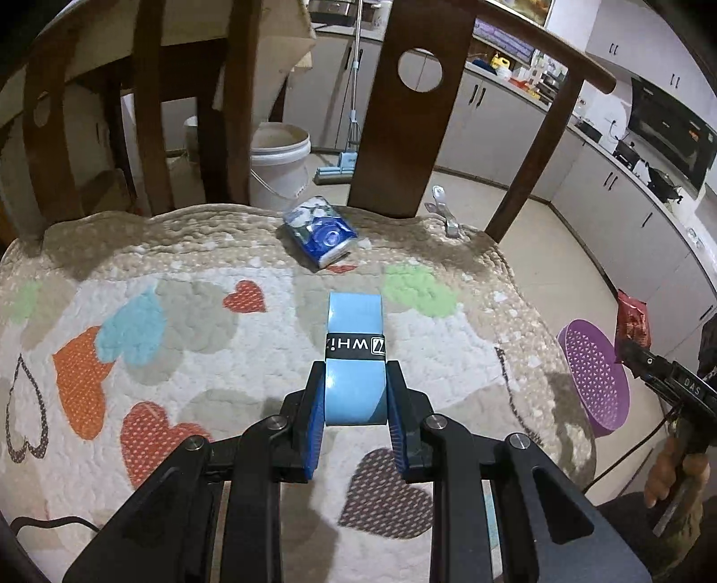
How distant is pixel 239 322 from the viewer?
0.761 feet

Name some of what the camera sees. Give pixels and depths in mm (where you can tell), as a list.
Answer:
- red bag [632,323]
- black band [355,346]
- white bucket [279,157]: 707 mm
- heart-patterned chair cushion [179,314]: 222 mm
- metal clip [443,208]: 423 mm
- mop [345,165]: 1186 mm

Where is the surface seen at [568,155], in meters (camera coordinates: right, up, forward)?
(1.668, 1.137, 1.472)

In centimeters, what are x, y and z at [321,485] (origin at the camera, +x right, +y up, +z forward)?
(-2.5, -13.3, 16.5)

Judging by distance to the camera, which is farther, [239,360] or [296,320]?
[296,320]

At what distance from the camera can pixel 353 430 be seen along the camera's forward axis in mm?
196

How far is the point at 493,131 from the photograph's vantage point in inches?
53.59

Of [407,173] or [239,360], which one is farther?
[407,173]

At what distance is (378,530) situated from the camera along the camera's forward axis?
0.147m

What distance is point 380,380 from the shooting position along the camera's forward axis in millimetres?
108

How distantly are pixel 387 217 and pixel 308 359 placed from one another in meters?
0.212

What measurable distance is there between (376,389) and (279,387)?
126mm

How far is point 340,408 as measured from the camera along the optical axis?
0.330ft

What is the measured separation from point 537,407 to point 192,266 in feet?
1.322

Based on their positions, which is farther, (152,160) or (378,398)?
(152,160)

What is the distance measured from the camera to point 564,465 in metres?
0.189

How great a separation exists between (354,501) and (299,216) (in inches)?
10.87

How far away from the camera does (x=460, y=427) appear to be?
2.79 inches
